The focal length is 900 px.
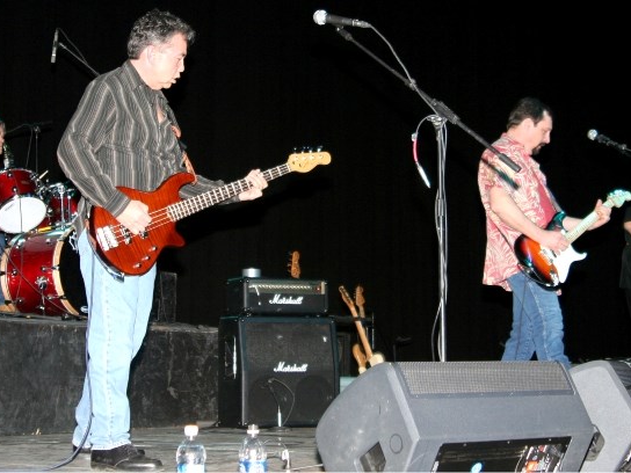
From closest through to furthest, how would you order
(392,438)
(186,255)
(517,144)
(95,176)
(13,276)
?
(392,438)
(95,176)
(517,144)
(13,276)
(186,255)

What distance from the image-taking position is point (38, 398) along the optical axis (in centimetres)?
472

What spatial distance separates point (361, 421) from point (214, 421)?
10.3ft

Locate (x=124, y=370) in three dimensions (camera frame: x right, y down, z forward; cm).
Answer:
(-69, 49, 327)

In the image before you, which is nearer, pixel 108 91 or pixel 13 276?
pixel 108 91

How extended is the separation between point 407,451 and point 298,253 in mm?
5129

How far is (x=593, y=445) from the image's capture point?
124 inches

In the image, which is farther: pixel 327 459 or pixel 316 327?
pixel 316 327

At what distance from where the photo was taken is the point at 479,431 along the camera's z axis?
8.16 ft

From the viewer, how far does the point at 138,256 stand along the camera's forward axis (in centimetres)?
330

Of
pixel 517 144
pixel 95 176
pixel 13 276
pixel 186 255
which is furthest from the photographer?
pixel 186 255

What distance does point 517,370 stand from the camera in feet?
9.07

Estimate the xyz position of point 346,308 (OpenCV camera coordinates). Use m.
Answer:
(0.27, 0.65, 8.08)

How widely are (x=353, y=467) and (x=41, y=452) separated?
5.91 ft

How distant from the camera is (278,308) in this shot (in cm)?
525

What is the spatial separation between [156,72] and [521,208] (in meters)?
2.08

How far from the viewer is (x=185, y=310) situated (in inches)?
281

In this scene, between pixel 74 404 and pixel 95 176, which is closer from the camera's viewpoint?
pixel 95 176

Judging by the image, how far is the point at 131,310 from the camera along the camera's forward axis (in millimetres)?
3285

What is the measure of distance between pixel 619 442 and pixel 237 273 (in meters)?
4.69

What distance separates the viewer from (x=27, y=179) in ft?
20.5

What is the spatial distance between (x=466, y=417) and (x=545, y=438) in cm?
33

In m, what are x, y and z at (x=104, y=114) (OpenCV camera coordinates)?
(-0.77, -0.45, 3.30)
